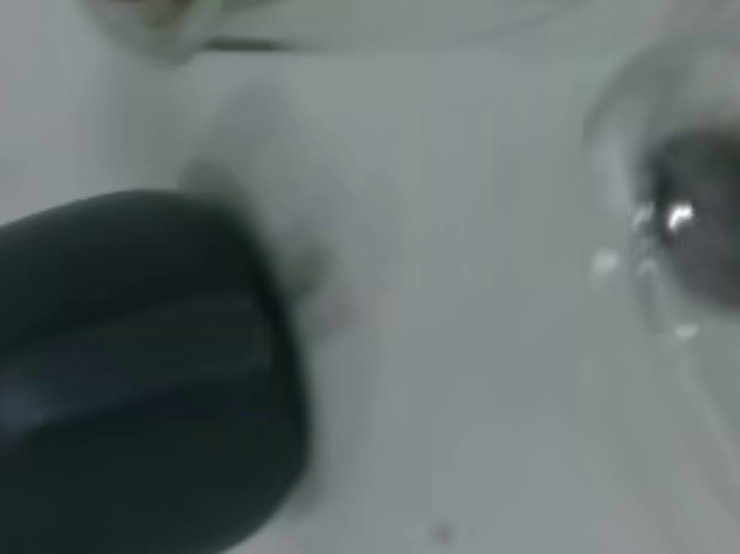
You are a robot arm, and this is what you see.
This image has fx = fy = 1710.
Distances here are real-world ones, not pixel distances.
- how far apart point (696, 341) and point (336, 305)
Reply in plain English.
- The actual distance between point (696, 341) and point (336, 305) is close to 5.1in.
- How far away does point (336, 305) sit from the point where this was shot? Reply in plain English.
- The distance between the lens and point (336, 305) is 14.5in.
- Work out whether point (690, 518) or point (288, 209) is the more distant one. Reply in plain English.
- Seen from the camera, of point (690, 518) and point (288, 209) the further one is point (288, 209).
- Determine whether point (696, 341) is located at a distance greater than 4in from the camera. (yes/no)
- Yes.
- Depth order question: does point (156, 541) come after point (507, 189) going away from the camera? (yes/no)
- Yes.
